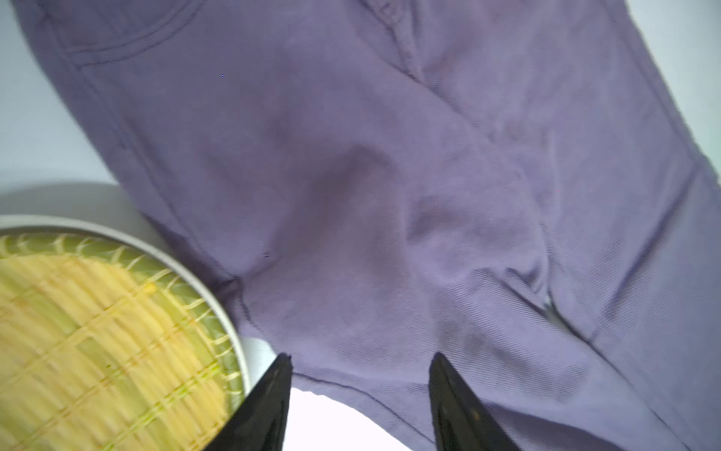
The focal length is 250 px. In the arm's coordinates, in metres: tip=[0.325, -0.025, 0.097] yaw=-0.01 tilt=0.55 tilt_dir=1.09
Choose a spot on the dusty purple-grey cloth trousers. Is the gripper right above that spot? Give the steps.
Dusty purple-grey cloth trousers: pixel (401, 170)
Spot straight below the gripper: (327, 301)
Offset right in the image ≈ 0.055 m
Offset up in the image ≈ 0.087 m
Image right, in the arm's axes = (cos(yaw), sin(yaw)) = (cos(-0.01), sin(-0.01)) = (1.000, -0.010)
Image up, in the arm's axes = (-sin(yaw), cos(yaw)) = (0.010, 1.000)
Move = offset right · image right + offset up · image up = 0.055 · (1.000, -0.010) + 0.087 · (0.010, 1.000) = (0.056, 0.086) m
Target = tip + move = (0.325, -0.025) + (0.056, 0.086) = (0.381, 0.061) m
Length of the move = √(0.056² + 0.086²) = 0.103 m
Lined up (within 0.02 m)? 0.103 ≥ 0.02, so no
